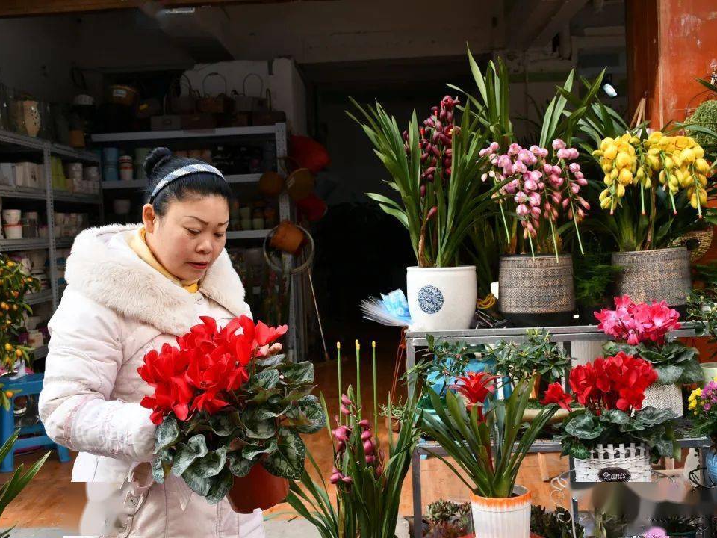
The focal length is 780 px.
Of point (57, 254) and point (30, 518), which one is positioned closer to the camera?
point (30, 518)

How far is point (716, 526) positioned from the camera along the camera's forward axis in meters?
2.24

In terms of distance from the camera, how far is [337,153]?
39.7ft

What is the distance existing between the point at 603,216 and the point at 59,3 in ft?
12.5

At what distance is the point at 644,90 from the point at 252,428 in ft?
8.98

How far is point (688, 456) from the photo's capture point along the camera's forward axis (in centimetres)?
298

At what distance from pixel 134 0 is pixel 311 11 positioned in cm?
368

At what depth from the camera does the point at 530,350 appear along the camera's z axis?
6.73 feet

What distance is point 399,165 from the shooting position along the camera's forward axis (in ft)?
7.35

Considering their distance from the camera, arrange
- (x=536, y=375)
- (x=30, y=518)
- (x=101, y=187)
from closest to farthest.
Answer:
(x=536, y=375) < (x=30, y=518) < (x=101, y=187)

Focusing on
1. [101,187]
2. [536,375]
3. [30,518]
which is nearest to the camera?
[536,375]

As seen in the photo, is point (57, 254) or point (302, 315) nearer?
point (57, 254)

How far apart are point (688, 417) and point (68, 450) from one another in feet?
12.1

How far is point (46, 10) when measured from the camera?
4794mm

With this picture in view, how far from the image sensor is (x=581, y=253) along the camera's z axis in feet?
7.90

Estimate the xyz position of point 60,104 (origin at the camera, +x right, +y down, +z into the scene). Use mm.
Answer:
(-2387, -1315, 6208)

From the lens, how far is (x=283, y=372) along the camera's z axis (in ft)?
4.25

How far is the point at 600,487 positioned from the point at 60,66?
703cm

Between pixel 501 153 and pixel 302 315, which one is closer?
pixel 501 153

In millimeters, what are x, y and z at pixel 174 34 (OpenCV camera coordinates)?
(-1625, -2066, 6839)

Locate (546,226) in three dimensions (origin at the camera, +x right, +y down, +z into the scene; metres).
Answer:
(0.54, -0.12, 2.25)

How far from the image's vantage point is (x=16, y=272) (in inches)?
153

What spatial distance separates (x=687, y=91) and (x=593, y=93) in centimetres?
110
